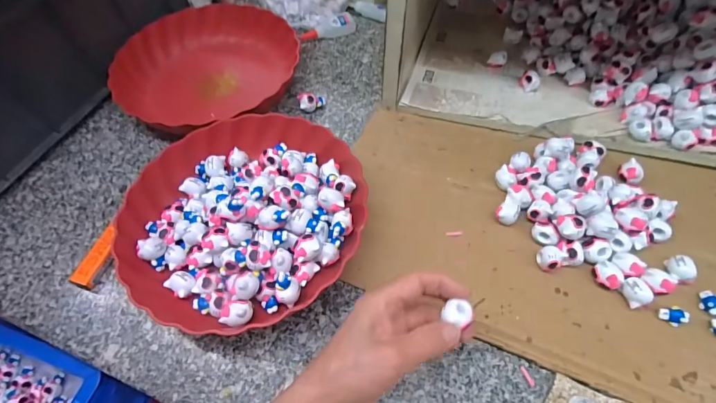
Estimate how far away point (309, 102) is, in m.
0.504
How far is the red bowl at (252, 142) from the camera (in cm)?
40.3
